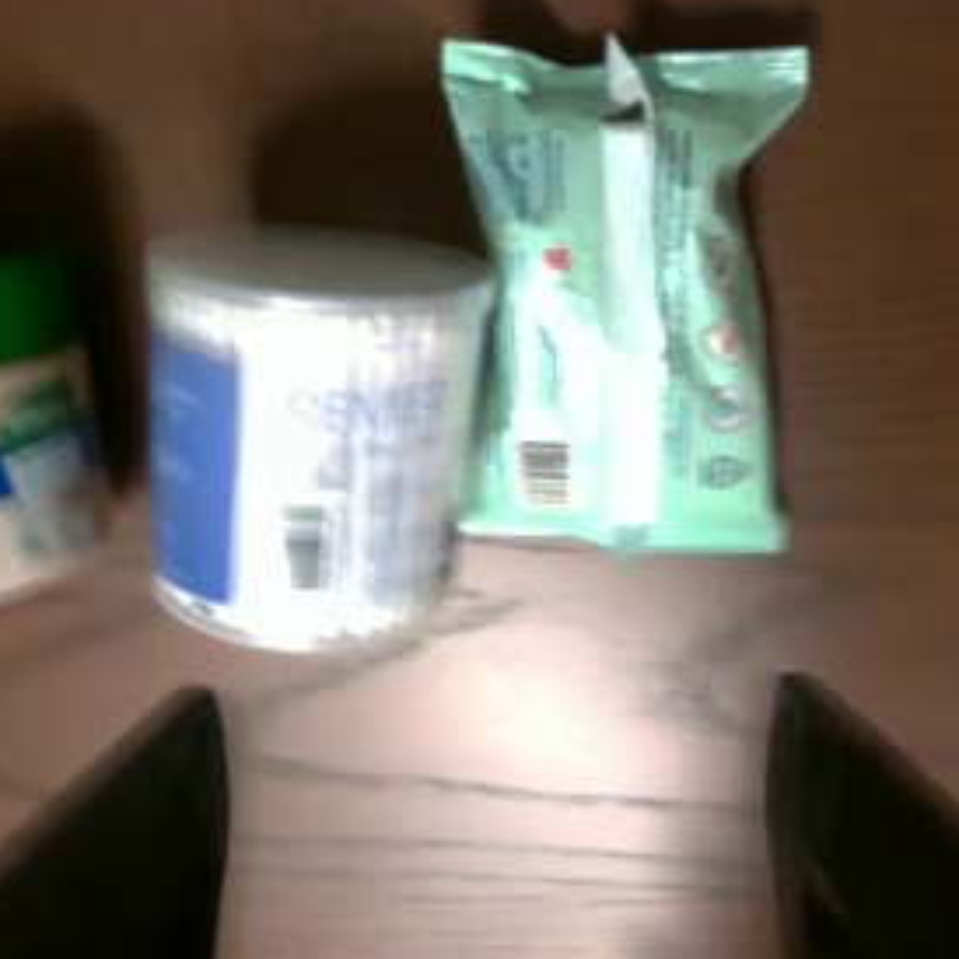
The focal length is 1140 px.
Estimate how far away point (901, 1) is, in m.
0.269
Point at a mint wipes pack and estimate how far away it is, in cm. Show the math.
Location: (621, 460)
Opposite edges: (606, 544), (625, 54)
Size in pixels = √((625 - 606)² + (544 - 54)²) = 490 px
True size ≈ 12.3 cm
Depth = focal length × true size / size in pixels = 1140 × 12.3 / 490 = 28.6 cm
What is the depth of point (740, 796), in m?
0.323
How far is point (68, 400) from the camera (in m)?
0.288
